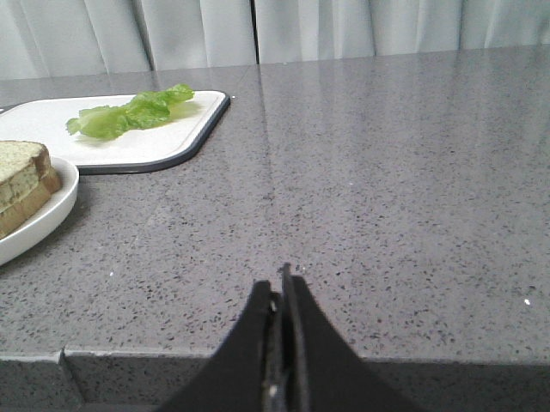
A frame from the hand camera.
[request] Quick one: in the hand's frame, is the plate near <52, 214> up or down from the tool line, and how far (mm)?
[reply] down: 41 millimeters
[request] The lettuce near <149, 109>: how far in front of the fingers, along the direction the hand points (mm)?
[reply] about 377 millimeters
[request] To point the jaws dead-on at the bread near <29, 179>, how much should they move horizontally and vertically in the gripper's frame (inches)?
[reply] left: 7.2 inches, down: 1.1 inches
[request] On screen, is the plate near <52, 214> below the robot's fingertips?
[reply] nope
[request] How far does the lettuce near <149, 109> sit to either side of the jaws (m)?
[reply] left: 0.142 meters
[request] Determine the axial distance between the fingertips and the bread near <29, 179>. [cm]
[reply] about 19.8 centimeters
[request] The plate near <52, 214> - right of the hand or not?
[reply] nope
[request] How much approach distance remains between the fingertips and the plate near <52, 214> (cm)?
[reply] about 16.6 centimeters
